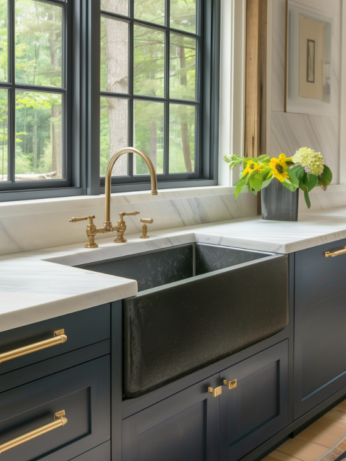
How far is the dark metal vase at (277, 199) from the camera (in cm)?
268.2
